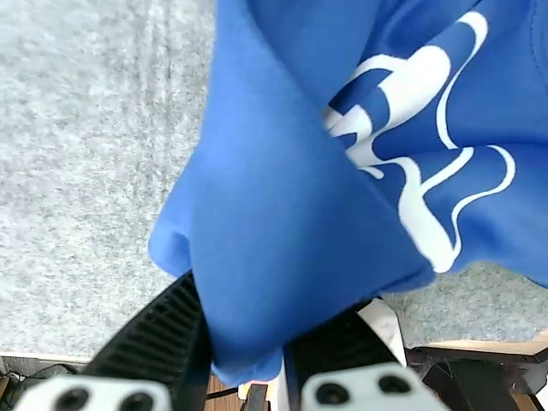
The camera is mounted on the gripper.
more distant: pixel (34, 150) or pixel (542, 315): pixel (542, 315)
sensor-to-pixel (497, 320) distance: 248 mm
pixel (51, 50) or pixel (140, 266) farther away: pixel (140, 266)
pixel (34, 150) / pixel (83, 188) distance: 24 mm
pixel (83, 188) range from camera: 171 mm
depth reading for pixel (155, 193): 174 mm
